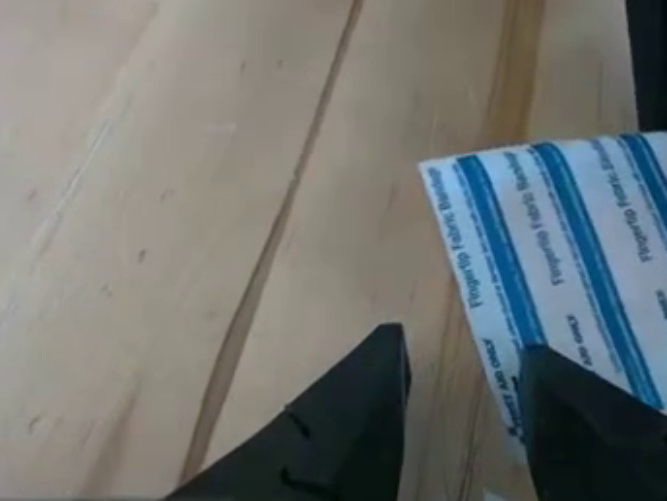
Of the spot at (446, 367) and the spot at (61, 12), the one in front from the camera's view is the spot at (446, 367).
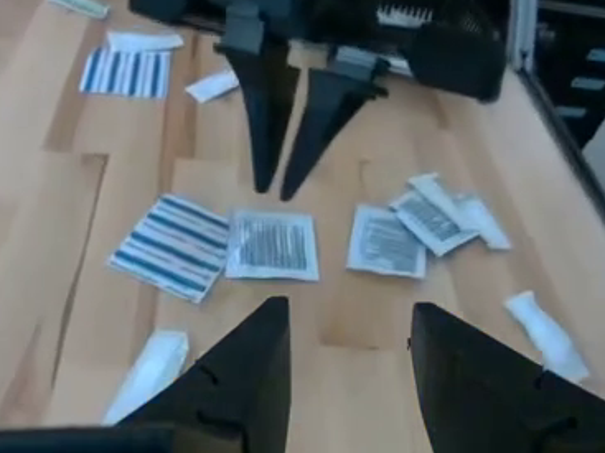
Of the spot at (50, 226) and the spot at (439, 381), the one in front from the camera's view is the spot at (439, 381).
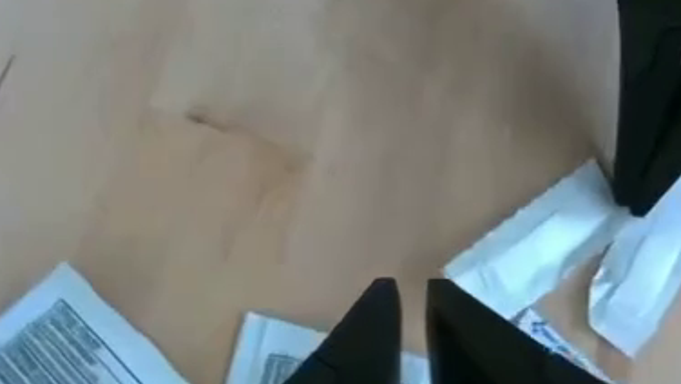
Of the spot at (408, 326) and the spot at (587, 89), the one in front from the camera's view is the spot at (408, 326).
